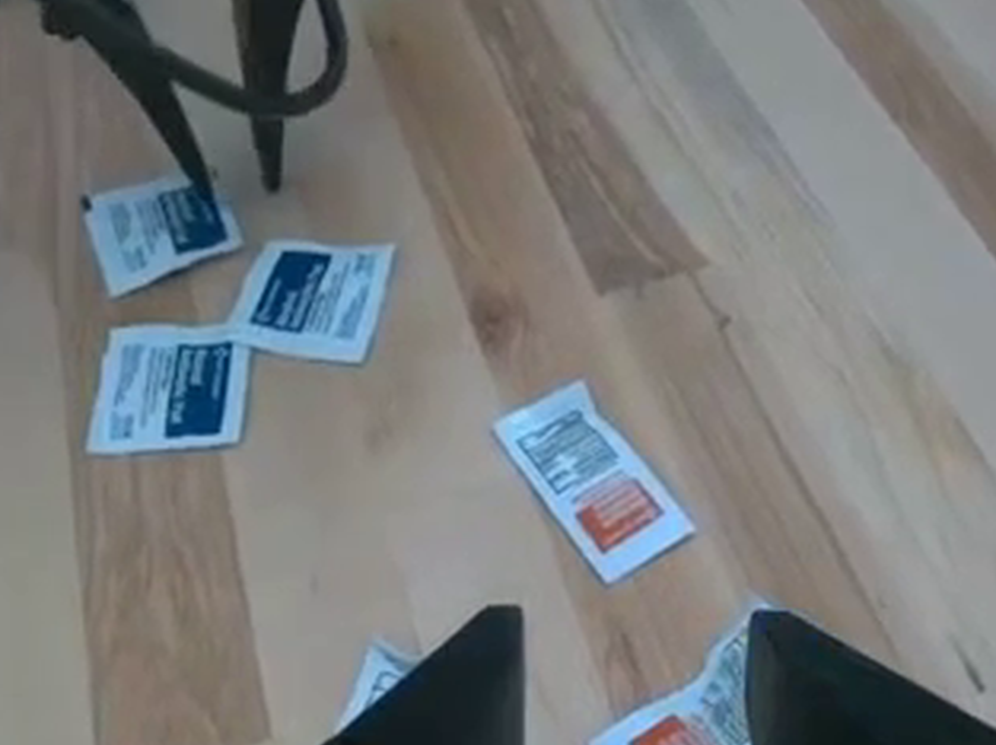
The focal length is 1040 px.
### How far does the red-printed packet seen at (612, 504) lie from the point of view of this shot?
30.1 cm

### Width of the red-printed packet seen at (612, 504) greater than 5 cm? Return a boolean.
false

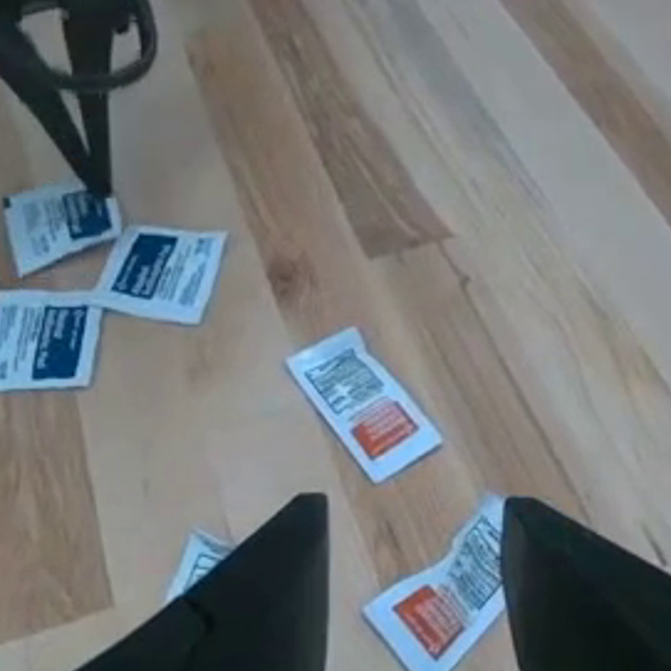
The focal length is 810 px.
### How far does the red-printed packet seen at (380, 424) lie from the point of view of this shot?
30.2 cm

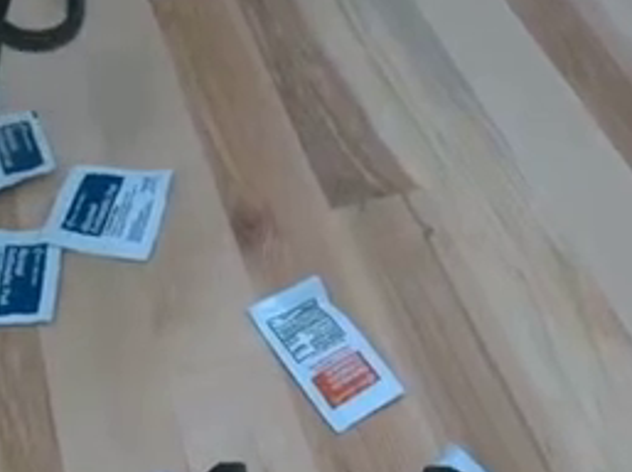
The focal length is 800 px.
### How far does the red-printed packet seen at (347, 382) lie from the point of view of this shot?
29.8 cm

